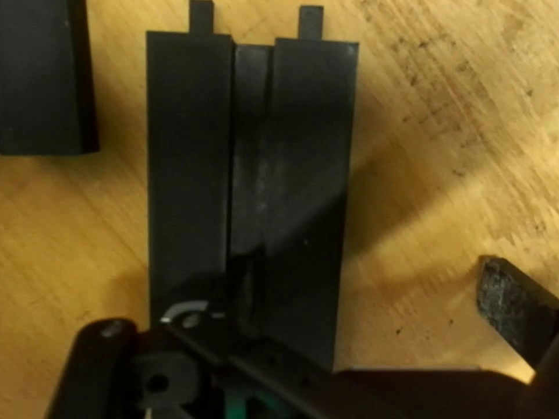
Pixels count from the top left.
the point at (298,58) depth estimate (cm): 13.6
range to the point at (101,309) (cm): 16.0
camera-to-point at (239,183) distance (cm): 14.7
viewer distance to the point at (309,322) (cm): 15.3
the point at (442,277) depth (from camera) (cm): 15.8
